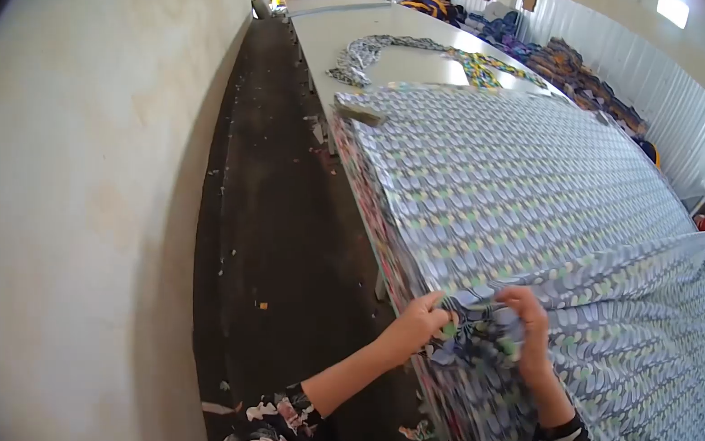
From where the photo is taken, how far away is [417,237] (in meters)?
0.552

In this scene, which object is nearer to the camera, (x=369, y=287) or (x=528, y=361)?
(x=528, y=361)

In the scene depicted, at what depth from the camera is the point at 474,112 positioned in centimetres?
92.8

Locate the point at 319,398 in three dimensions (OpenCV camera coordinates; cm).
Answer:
(-4.5, 22.5, 30.1)

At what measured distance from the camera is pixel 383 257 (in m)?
0.635

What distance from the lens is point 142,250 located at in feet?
2.678

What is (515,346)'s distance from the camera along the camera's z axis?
0.845 feet

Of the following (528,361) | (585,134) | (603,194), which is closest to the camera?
(528,361)

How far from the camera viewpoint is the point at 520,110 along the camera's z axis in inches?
39.19

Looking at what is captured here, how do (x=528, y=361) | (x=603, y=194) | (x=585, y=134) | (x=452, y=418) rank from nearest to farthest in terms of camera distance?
(x=528, y=361)
(x=452, y=418)
(x=603, y=194)
(x=585, y=134)

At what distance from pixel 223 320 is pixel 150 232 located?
24.44 inches

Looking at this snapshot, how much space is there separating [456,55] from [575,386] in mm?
2088

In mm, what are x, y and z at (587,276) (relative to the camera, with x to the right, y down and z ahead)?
(426, 94, 364)

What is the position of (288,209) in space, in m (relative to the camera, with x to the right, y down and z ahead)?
(-0.421, -0.073, 1.796)

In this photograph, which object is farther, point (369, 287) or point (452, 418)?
point (369, 287)

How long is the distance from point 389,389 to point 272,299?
77.8 centimetres

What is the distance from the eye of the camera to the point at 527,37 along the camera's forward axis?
3.615 metres

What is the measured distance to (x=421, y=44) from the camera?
1772mm

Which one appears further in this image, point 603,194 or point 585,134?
point 585,134

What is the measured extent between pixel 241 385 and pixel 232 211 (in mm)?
1089

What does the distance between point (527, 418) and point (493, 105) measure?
1109mm

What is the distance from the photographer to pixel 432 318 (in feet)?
1.043

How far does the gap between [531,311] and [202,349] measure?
1.341 metres
